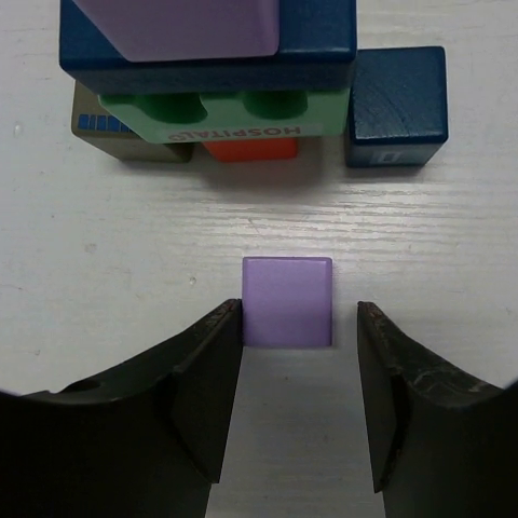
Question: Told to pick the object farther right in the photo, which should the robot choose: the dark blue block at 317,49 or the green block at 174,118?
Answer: the dark blue block

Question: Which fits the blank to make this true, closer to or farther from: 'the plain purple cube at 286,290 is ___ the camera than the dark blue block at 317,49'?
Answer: farther from

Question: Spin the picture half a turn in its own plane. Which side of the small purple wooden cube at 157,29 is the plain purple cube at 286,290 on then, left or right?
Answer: left

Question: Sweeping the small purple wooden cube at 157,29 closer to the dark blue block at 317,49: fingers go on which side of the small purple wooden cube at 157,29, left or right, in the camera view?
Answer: left

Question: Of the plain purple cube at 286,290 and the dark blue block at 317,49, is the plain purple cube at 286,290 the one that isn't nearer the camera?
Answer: yes

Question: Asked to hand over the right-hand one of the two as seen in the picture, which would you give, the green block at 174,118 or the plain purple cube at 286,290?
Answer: the plain purple cube

